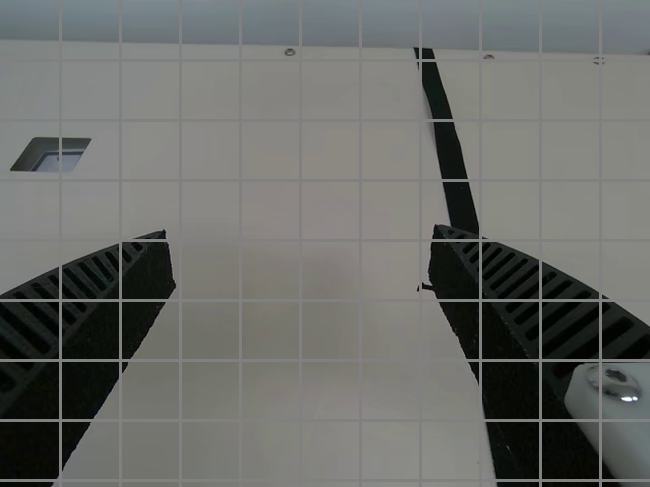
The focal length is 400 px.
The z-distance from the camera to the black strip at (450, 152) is 0.403 metres.
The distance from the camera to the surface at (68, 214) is 0.353 metres.
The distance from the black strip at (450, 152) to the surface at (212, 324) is 0.281 metres.
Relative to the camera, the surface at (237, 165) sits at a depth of 0.391 metres.
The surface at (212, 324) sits 0.292 metres from the camera.
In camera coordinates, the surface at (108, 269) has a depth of 0.098 metres.
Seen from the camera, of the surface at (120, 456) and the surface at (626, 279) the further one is the surface at (626, 279).
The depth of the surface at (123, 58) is 0.505 metres.
